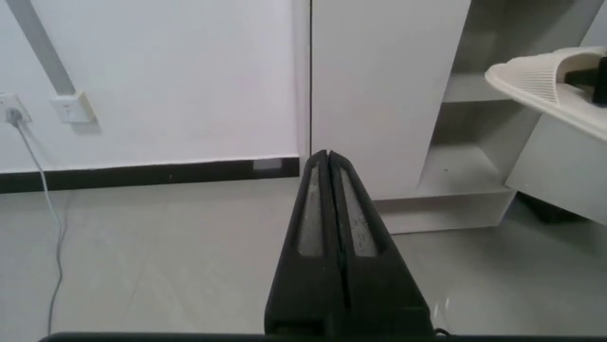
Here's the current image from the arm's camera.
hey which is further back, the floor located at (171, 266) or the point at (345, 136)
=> floor located at (171, 266)
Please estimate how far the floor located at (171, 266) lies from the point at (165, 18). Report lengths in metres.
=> 0.477
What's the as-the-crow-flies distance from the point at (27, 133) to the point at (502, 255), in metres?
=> 1.059
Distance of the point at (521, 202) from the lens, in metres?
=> 0.739
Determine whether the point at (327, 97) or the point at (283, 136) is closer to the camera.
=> point at (327, 97)
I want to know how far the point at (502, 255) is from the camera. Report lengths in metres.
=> 0.645
